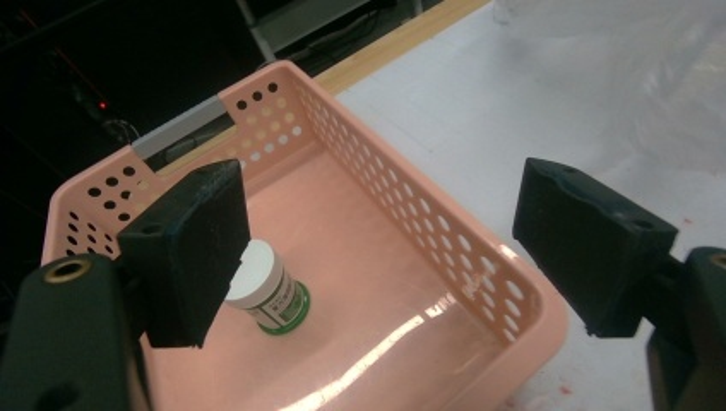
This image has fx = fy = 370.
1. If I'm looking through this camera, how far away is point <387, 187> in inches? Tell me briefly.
Point <387, 187> is at a depth of 9 inches.
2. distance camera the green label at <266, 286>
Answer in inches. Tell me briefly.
The z-distance from the camera to the green label at <266, 286> is 8 inches.
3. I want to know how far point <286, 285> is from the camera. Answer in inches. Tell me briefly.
The estimated depth of point <286, 285> from the camera is 9 inches.
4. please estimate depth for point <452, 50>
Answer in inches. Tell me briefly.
The camera is separated from point <452, 50> by 16 inches.
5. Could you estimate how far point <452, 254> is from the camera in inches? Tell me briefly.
Measured from the camera, point <452, 254> is 8 inches away.
